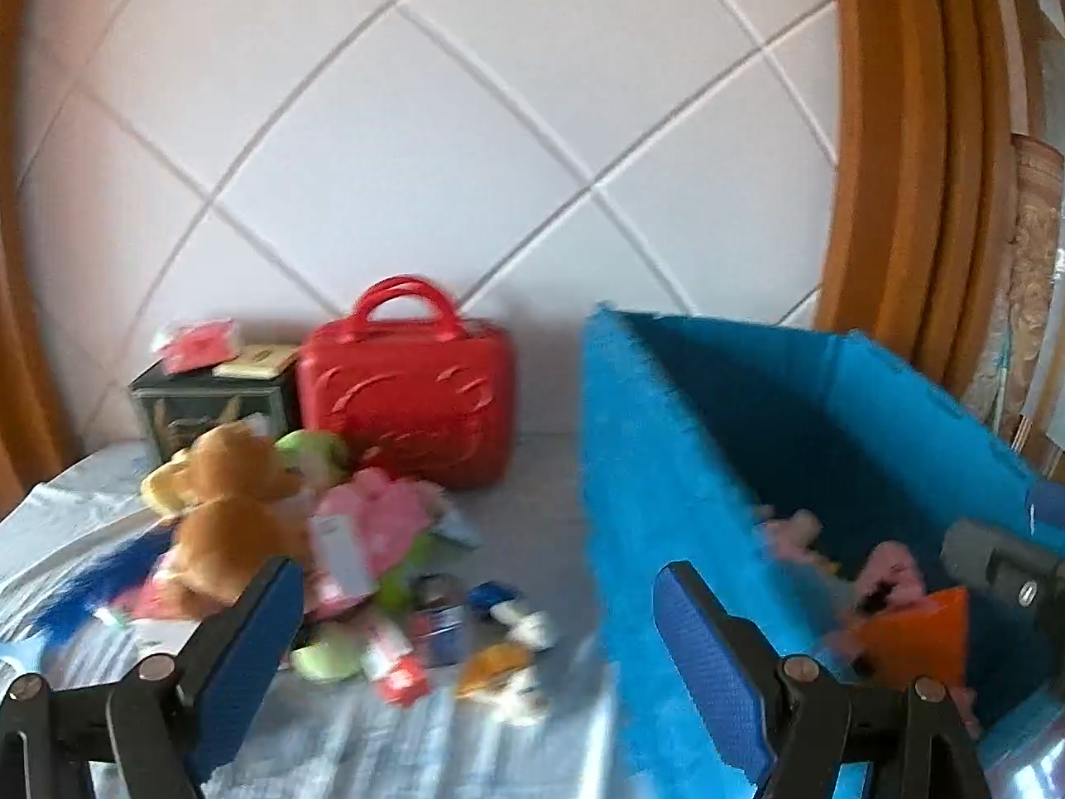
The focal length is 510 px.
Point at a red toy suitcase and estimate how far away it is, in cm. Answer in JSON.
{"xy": [418, 394], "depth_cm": 66.2}
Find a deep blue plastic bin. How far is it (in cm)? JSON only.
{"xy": [680, 458], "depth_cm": 29.9}
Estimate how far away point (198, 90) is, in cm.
58.3
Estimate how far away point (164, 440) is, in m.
0.701
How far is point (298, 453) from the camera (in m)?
0.601
